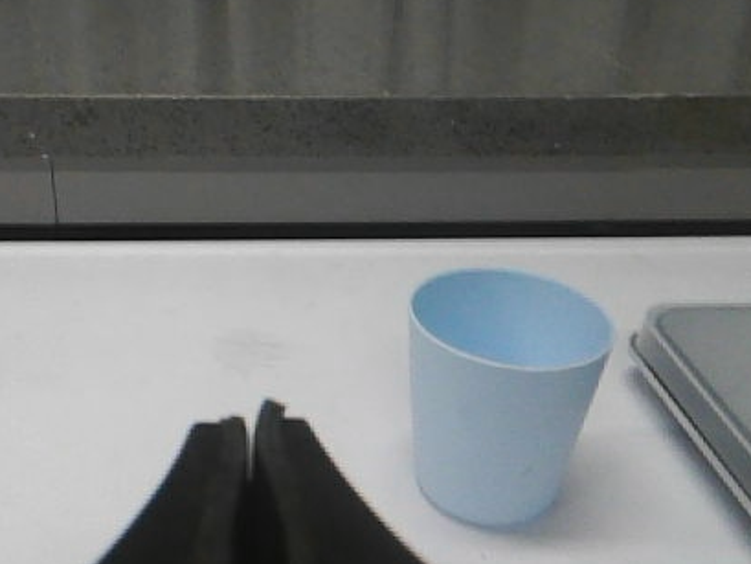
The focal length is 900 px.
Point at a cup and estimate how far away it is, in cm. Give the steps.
Position in the image: (509, 346)
Opposite edges: (511, 270), (511, 524)
Size in the image = 524 - 270 = 254 px
True size ~ 10.4 cm
Depth = focal length * true size / size in the image = 900 * 10.4 / 254 = 36.9 cm
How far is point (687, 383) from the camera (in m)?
0.393
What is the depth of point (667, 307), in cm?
44.3
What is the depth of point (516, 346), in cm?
38.9
